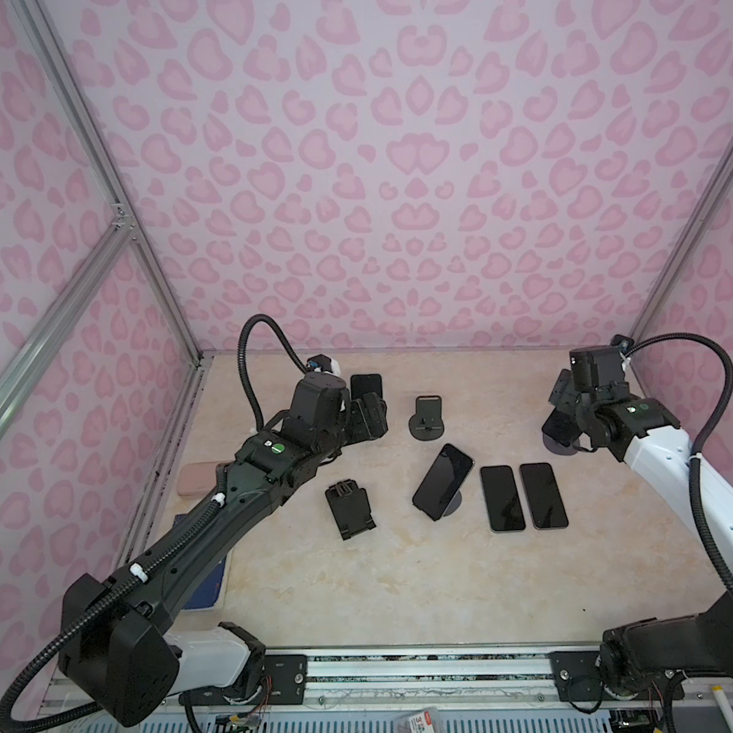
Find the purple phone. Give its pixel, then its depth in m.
(501, 496), 0.952 m
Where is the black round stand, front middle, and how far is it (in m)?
(455, 506), 0.946 m
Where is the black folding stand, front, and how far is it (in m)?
(349, 503), 0.865 m
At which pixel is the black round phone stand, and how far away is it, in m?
(426, 426), 1.023 m
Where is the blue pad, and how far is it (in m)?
(214, 590), 0.820 m
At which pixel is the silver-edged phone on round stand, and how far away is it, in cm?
(544, 502), 94.7 cm
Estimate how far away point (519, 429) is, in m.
1.084
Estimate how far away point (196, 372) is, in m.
1.216
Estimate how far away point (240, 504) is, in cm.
49.4
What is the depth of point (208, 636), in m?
0.585
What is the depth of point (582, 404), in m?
0.650
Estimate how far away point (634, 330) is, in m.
1.217
